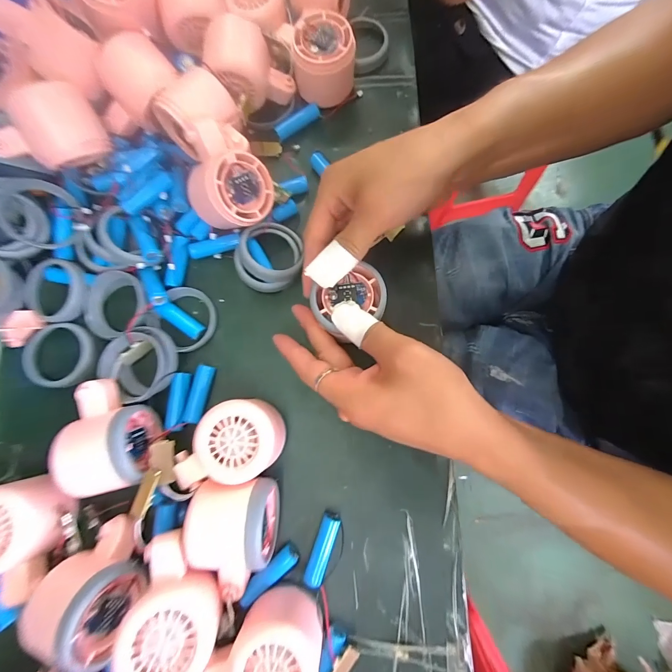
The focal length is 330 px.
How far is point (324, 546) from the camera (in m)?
0.257
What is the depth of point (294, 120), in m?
0.333
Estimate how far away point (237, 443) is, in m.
0.238
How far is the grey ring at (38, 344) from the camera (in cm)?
29.9
